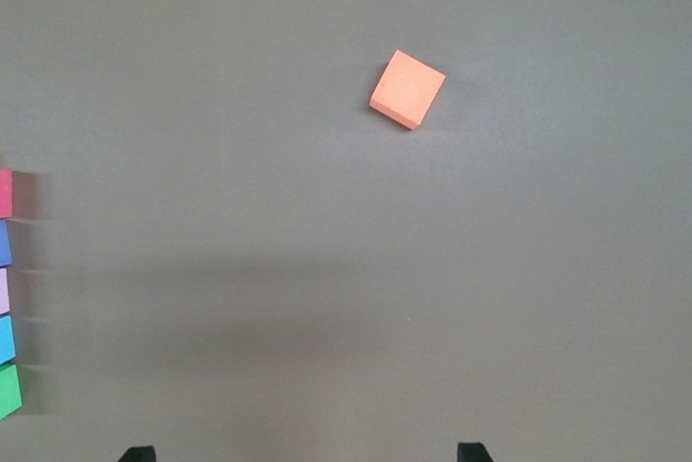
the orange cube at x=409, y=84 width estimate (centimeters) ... 6.1
